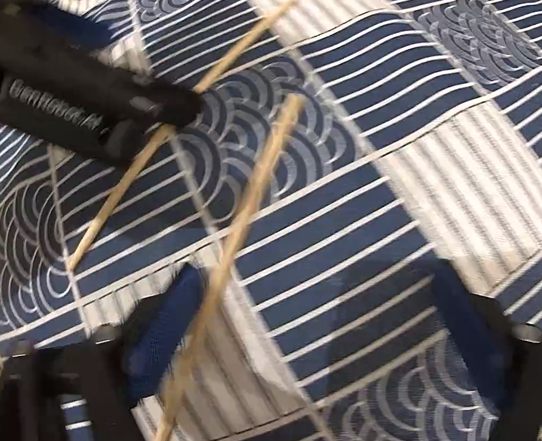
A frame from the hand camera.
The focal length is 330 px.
how far away is pixel x=346, y=258 from pixel x=310, y=315
[cm] Answer in a sentence. They're about 2.5 cm apart.
How far from the camera would you say pixel x=426, y=322 is, in cm? Tell me briefly. Approximately 11.0 cm.
How much distance lies between pixel x=479, y=138 and pixel x=366, y=372, point to point, in cm? Tell me briefly. approx 11.4 cm
Is pixel x=479, y=138 less than 20 cm away from where the picture was taken? Write 1 for yes and 0 for no. 1
